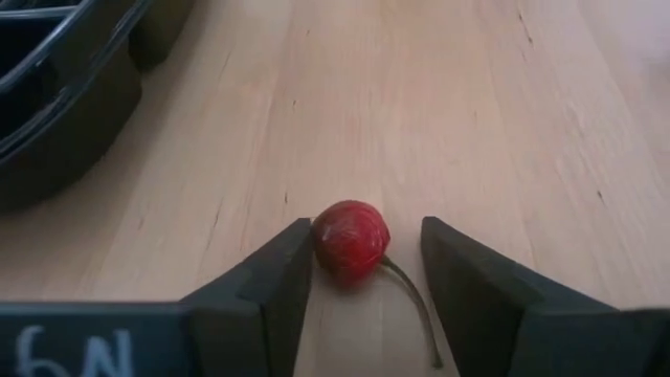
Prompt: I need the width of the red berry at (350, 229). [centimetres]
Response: Around 2.0 centimetres across.

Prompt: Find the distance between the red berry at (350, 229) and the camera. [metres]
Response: Looks like 0.086 metres.

